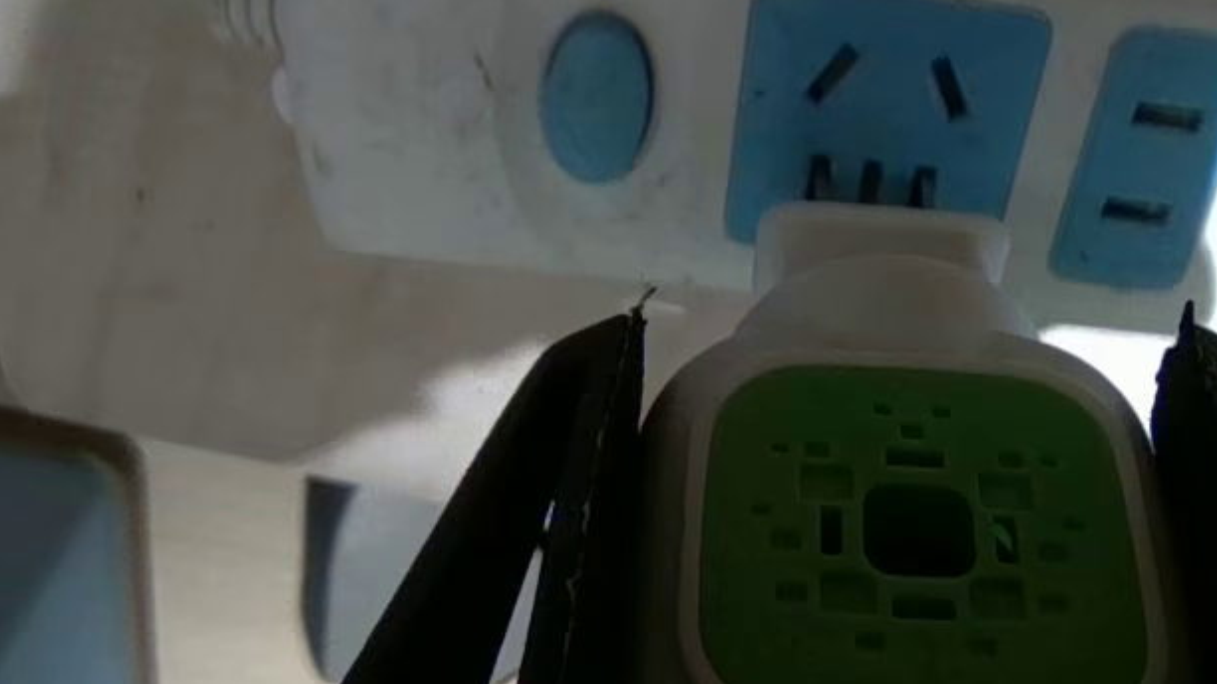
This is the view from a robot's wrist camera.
Question: real length of the round button (metres)?
Answer: 0.020

Question: Let's figure out how wide the round button is. Report lengths in metres.
Answer: 0.013

Question: Could you work out the distance between the power strip and the round button (metres)?
Answer: 0.020

